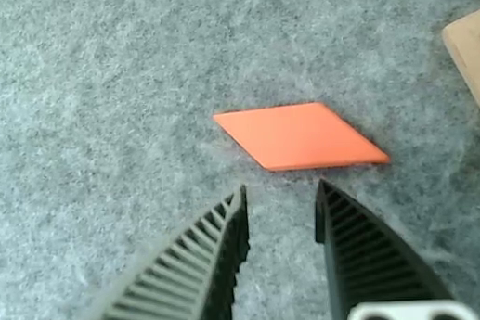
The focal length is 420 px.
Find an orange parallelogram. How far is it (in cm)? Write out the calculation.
Location: (300, 136)
Edges: (298, 103), (303, 169)
Span in the image = sqrt((303 - 298)**2 + (169 - 103)**2) = 66 px
True span ~ 2.5 cm
Depth = focal length * true span / span in the image = 420 * 2.5 / 66 = 15.9 cm
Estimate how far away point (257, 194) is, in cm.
16.5
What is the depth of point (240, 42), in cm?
18.3
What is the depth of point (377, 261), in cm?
9.9
